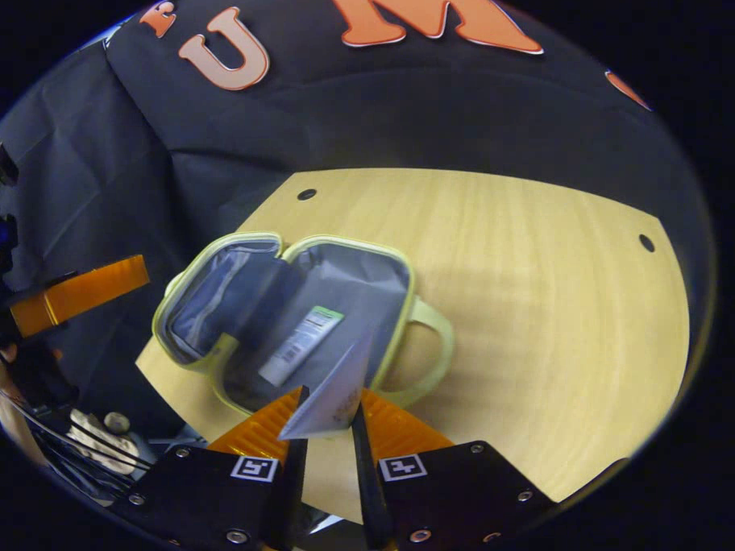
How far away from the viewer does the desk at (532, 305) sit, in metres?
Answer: About 0.327 m
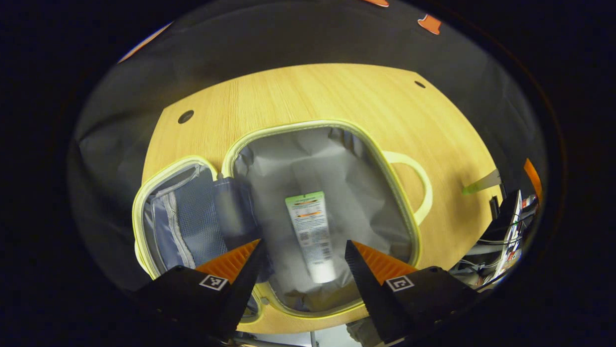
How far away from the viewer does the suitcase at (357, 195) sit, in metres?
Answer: About 0.261 m
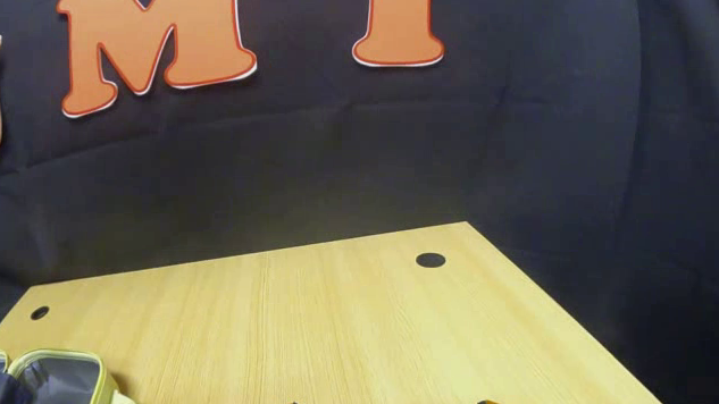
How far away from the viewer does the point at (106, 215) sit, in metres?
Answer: About 0.589 m
